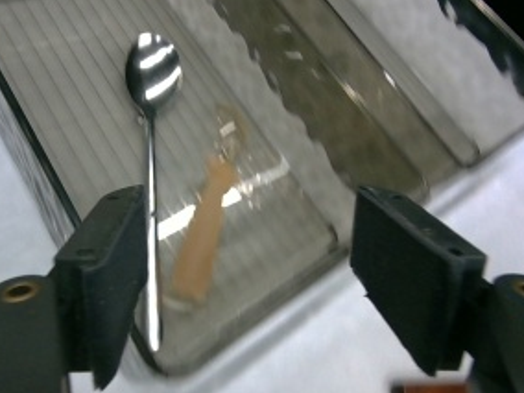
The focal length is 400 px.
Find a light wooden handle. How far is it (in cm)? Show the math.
Location: (202, 242)
Opposite edges: (186, 225), (220, 234)
Size in the image = √((220 - 186)² + (234 - 225)²) = 35 px
Physical size ≈ 2.0 cm
Depth = focal length × physical size / size in the image = 400 × 2.0 / 35 = 22.9 cm
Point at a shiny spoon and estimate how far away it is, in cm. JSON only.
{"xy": [152, 150], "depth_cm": 24.0}
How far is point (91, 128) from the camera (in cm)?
23.6
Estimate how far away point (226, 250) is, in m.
0.228
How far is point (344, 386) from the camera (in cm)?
21.4
